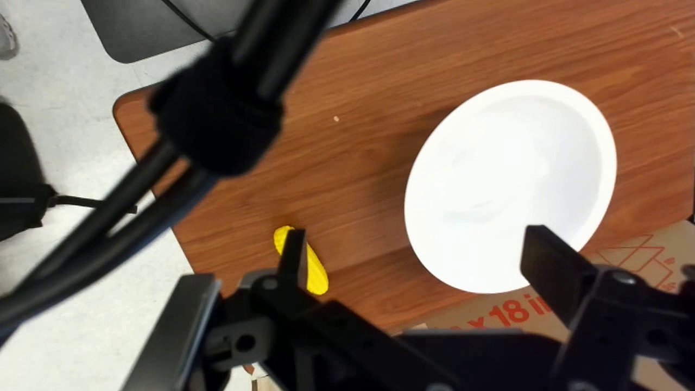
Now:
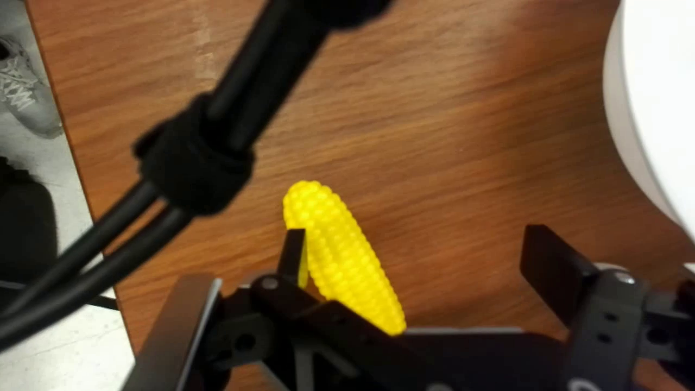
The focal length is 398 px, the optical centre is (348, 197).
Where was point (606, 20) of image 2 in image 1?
hidden
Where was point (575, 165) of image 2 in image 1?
hidden
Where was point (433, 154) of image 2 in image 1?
[344, 208]
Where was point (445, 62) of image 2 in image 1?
[351, 166]
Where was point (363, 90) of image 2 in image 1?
[310, 181]
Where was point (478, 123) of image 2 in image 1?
[366, 193]
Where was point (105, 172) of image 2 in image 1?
[185, 225]
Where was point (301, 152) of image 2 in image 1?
[280, 210]
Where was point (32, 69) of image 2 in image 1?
out of view
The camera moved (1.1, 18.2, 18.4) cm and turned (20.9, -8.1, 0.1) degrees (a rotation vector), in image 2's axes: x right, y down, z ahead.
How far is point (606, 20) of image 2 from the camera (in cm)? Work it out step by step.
Match in image 1: hidden, so can't triangulate
Depth by eye ≈ 20.2 cm
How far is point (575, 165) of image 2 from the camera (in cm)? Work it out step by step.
Match in image 1: hidden, so can't triangulate
Depth by eye ≈ 20.2 cm
